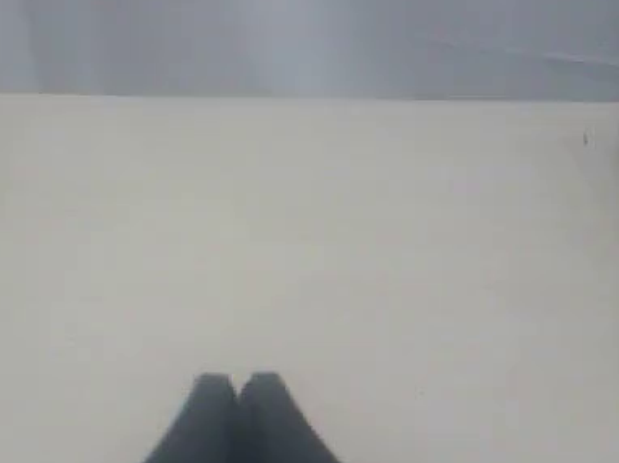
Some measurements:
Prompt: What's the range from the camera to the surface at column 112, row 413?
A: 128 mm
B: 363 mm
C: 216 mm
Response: B

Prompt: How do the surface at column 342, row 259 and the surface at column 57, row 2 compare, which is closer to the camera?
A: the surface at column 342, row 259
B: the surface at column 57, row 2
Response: A

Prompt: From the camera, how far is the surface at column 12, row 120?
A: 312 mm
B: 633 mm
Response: B

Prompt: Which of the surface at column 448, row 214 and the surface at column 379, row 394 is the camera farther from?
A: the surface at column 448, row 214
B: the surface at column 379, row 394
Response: A

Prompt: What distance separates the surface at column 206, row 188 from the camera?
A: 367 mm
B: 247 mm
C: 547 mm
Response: C

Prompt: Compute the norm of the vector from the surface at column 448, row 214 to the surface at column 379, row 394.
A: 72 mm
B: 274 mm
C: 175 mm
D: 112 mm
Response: C

